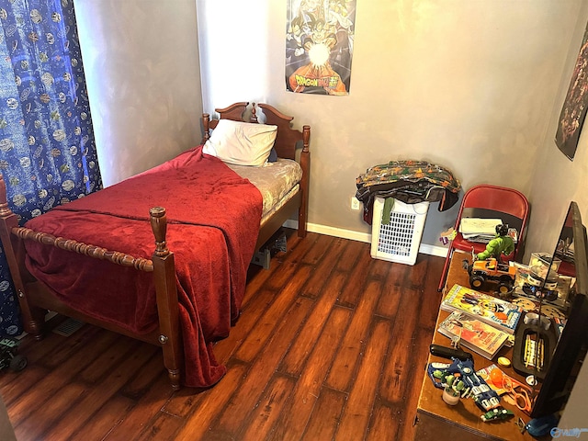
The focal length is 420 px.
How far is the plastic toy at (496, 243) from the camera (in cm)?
208.6
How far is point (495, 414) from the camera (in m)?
1.214
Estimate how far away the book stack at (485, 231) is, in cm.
254.3
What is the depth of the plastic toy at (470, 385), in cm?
132.0
